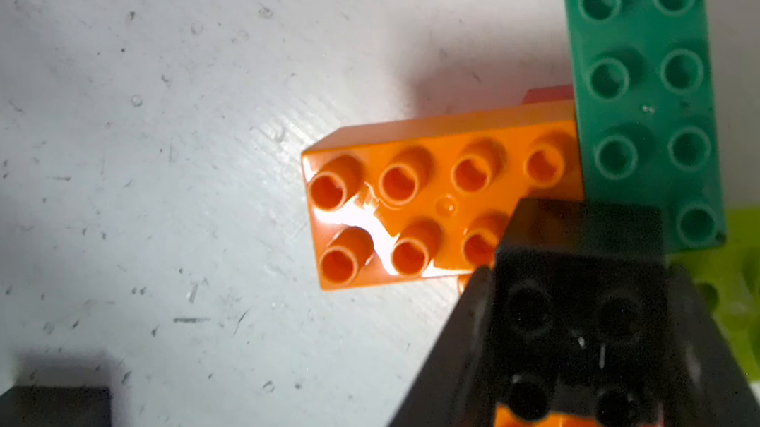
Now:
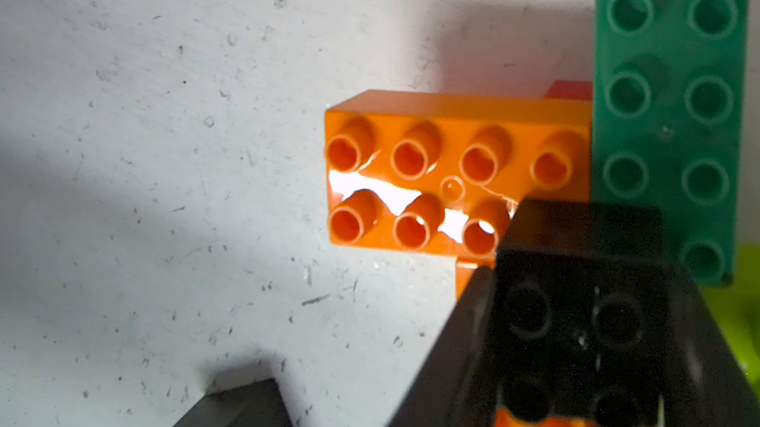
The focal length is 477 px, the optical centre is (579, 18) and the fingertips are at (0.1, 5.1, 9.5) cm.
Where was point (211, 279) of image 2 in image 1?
[73, 264]
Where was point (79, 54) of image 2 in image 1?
out of view
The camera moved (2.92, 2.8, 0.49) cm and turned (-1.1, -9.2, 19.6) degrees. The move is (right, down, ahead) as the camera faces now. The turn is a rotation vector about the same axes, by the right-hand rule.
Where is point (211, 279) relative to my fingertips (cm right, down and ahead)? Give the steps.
In image 1: (73, 264)
Lens distortion: small
Without the rotation = (73, 264) rotated by (1.1, 9.2, -19.6) degrees = (306, 346)
Shift in x = 306 - 211 = 95 px
Pixels from centre = 306 - 579 = -273 px
Depth = (focal length * move right - pixels from centre * move ahead) / shift = (477 * 2.92 - (-273) * 0.49) / 95 = (1392.84 - (-133.77)) / 95 = 1526.61 / 95 = 16.1 cm
Right of the camera ≈ -12.5 cm
Down from the camera ≈ 8.3 cm
From the fingertips = (right, down, depth) - fingertips = (-12.5, 8.3, 16.1) - (0.1, 5.1, 9.5) = (-12.6, 3.2, 6.6) cm
Would the fingertips close on that exact spot? no
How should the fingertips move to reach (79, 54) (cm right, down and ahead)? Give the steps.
In image 1: out of view, so can't triangulate
Estimated depth ≈ 16.5 cm
Right of the camera = (x - centre x) * depth / focal length = (79 - 579) * 16.5 / 477 = -17.3 cm
Down from the camera = (y - centre y) * depth / focal length = (54 - 18) * 16.5 / 477 = 1.2 cm
From the fingertips = (right, down, depth) - fingertips = (-17.3, 1.2, 16.5) - (0.1, 5.1, 9.5) = (-17.4, -3.9, 7.0) cm
Would the fingertips close on that exact spot? no
